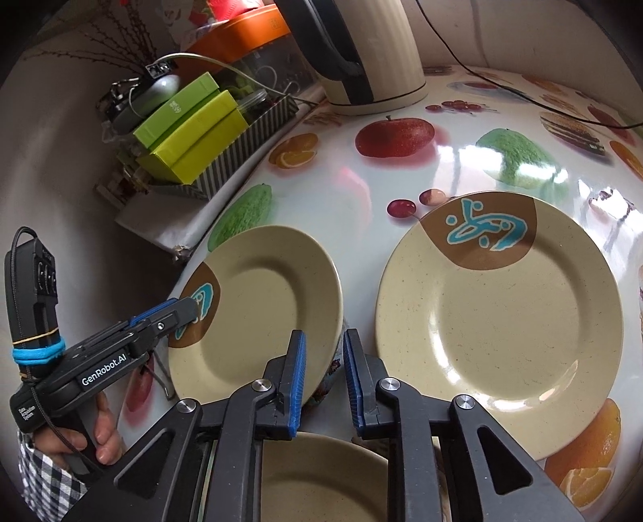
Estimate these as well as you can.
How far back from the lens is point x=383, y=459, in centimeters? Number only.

8.5

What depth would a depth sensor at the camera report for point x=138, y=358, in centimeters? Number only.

10.4

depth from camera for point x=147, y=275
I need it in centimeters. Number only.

81.2

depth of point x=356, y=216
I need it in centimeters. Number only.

17.7

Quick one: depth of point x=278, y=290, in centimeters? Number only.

16.2

